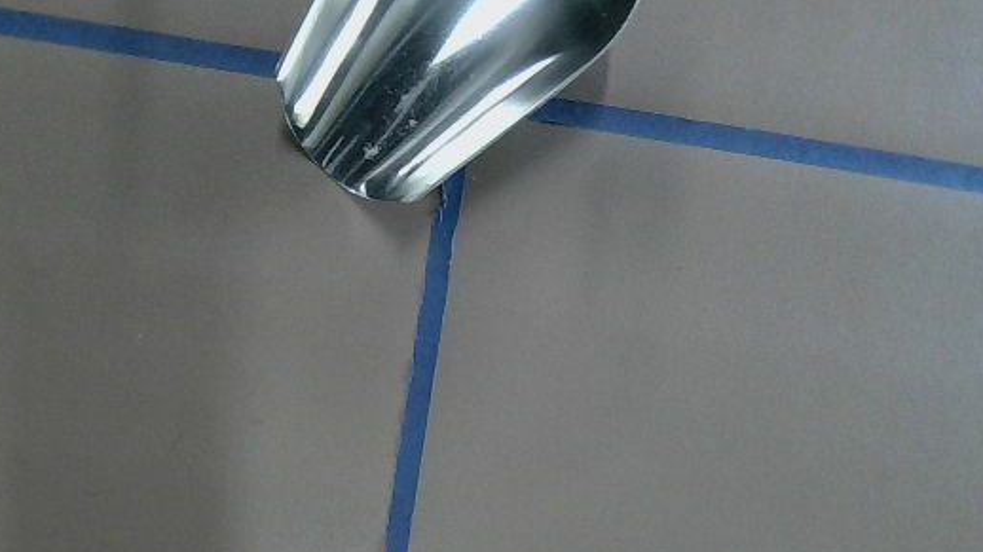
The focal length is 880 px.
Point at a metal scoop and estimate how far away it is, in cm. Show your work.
Position in the image: (456, 16)
Endpoints: (285, 54), (598, 54)
Size in the image = 598 − 285 = 313 px
Real size ≈ 11.3 cm
Distance = focal length × real size ÷ size in the image = 880 × 11.3 ÷ 313 = 31.8 cm
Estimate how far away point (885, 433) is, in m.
0.362
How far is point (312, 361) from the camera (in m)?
0.349
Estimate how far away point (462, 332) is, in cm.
35.0
